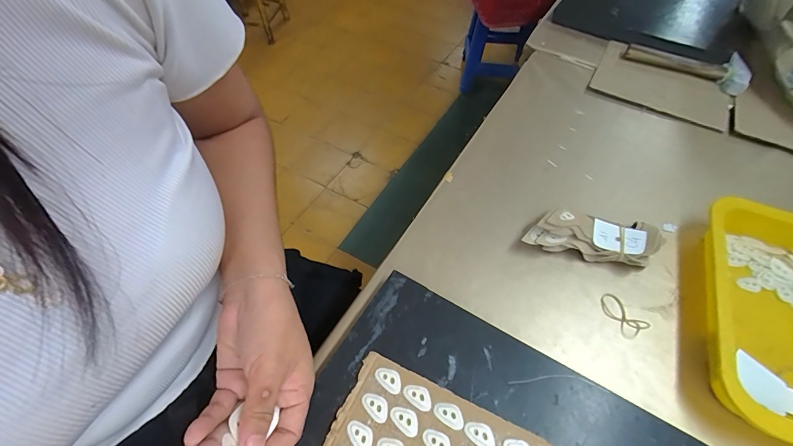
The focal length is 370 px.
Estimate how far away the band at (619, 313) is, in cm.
38.4
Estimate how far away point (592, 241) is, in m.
0.398
